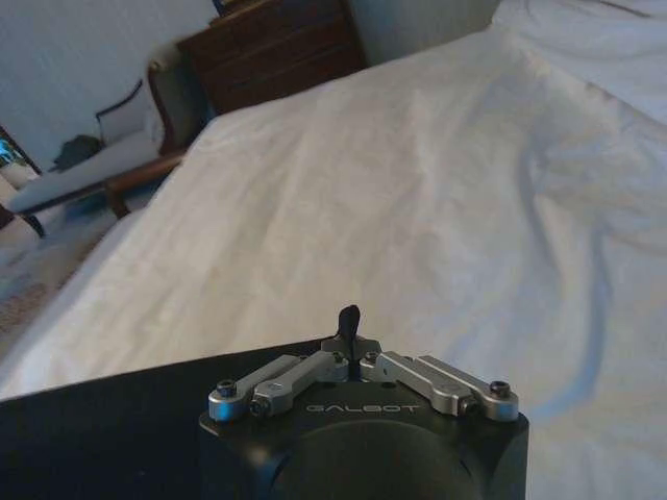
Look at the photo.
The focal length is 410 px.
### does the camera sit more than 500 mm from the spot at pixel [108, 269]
yep

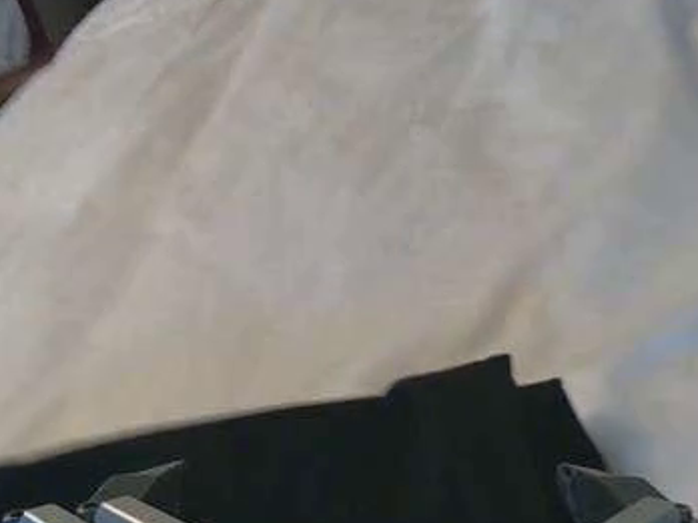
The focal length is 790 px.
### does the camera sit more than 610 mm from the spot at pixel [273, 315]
nope

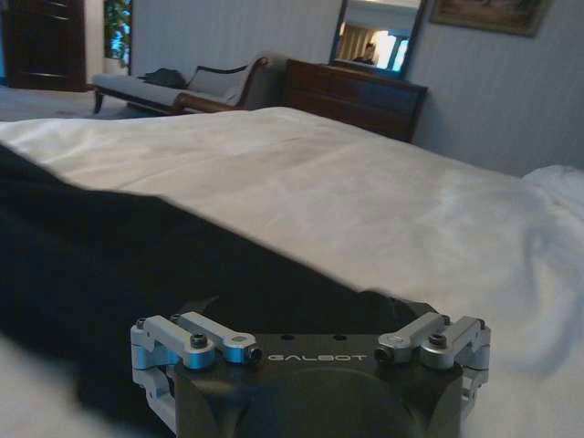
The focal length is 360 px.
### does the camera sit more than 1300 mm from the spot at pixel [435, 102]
yep

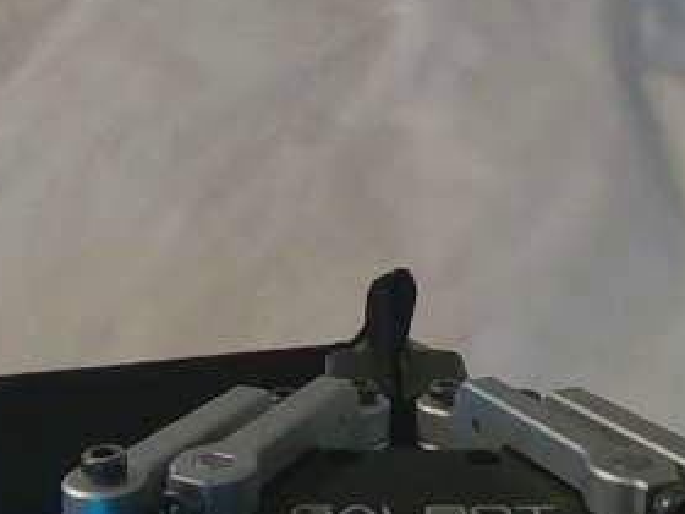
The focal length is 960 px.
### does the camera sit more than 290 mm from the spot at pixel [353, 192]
yep

